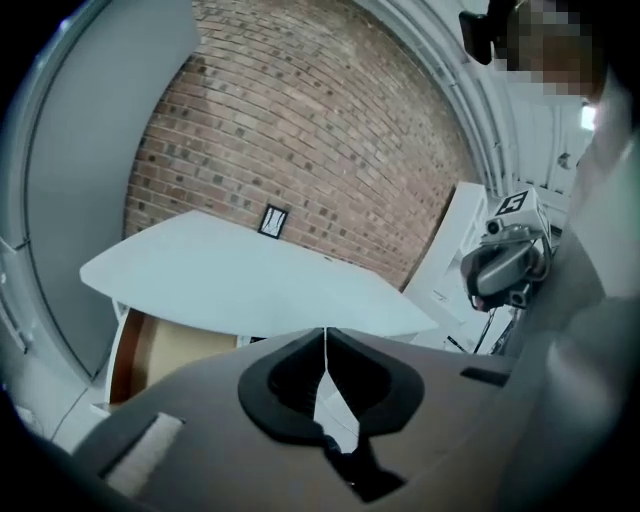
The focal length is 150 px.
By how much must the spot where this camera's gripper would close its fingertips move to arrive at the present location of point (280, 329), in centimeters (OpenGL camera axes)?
(-8.6, -8.7, -15.2)

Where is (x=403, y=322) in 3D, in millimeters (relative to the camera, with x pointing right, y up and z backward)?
(318, -264, -518)

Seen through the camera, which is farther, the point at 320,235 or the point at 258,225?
the point at 320,235

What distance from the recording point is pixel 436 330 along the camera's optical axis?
102.3cm

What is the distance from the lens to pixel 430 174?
1022 millimetres

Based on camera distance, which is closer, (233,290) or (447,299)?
(233,290)

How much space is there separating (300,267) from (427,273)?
127.6 cm

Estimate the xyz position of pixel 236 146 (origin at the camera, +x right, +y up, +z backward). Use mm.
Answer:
(-391, 498, -548)

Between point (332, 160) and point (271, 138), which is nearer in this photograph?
point (271, 138)

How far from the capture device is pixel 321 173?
74.6cm

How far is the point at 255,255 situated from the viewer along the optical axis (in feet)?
1.630

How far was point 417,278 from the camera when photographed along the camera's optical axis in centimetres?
132.4

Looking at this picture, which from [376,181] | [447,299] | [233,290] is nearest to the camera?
[233,290]

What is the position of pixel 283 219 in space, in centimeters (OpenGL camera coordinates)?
(-19.9, 18.4, -75.4)

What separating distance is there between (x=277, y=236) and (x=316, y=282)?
14.82 inches

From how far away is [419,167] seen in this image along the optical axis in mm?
955

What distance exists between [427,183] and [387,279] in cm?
92.0

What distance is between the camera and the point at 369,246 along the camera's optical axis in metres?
1.080

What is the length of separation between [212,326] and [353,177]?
0.916m

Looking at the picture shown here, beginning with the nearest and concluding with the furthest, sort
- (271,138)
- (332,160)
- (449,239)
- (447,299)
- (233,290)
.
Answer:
(233,290) → (271,138) → (332,160) → (449,239) → (447,299)

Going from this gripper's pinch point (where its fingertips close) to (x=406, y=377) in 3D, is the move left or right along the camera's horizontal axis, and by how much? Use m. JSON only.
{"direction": "right", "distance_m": 0.024}

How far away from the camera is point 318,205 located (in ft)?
2.678

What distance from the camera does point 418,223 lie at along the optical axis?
46.94 inches

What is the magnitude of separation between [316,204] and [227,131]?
0.576m

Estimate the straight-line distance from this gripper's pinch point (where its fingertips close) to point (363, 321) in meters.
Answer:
0.354

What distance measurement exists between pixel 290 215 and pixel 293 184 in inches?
6.39

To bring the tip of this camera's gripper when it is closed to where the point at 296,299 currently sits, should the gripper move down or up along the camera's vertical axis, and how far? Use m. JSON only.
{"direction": "down", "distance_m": 0.062}
